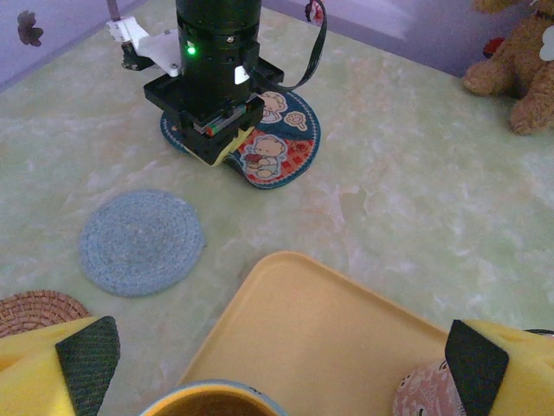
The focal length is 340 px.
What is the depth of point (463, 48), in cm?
52.2
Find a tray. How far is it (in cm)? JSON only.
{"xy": [305, 335], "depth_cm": 27.1}
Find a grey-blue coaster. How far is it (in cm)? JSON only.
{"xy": [141, 243], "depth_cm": 30.2}
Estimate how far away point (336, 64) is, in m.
0.47
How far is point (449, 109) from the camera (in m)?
0.44
